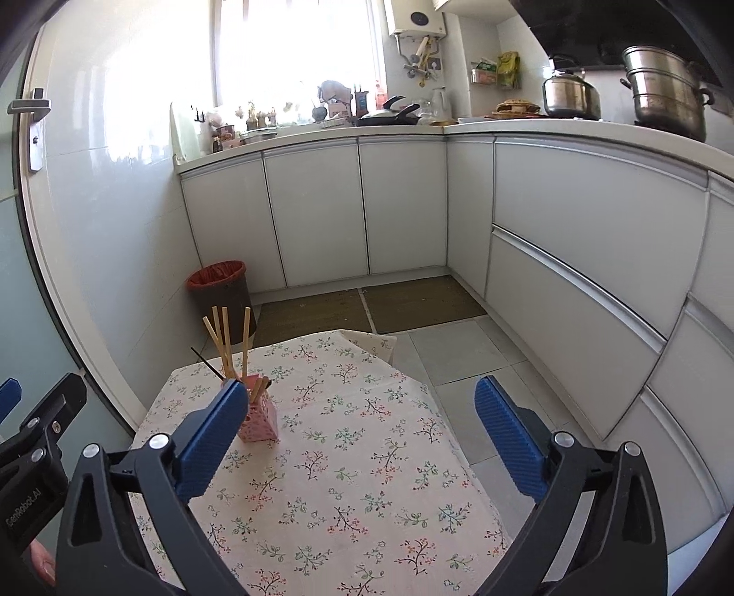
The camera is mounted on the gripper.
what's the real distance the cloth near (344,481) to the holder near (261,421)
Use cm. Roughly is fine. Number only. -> 16
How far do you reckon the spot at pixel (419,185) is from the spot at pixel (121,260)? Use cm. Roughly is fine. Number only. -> 120
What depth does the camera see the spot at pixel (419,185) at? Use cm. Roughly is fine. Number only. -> 118
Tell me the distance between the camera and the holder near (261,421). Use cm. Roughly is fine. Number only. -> 41
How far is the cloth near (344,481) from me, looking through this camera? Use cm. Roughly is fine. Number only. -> 37
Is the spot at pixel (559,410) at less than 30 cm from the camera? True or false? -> False
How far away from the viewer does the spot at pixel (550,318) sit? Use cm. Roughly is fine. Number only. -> 69
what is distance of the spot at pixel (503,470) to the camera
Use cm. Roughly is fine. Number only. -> 56
